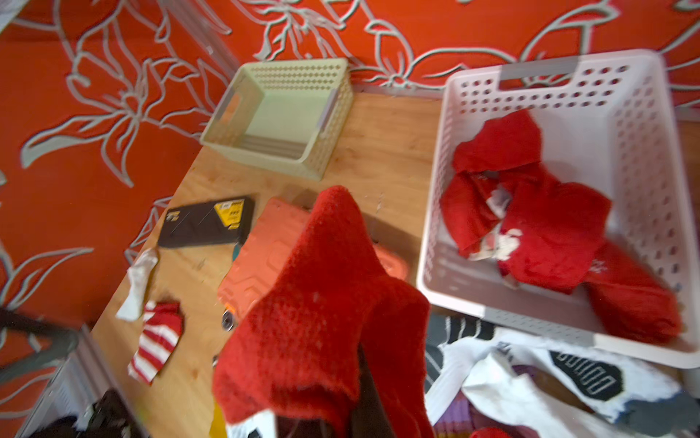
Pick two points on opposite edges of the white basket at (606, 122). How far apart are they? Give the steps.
Physical size ≈ 29.8 cm
Opposite edges: (558, 58), (558, 338)
Apparent size = 338 - 58 = 280 px
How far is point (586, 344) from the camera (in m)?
0.202
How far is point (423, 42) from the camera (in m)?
0.407
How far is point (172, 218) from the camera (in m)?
0.570
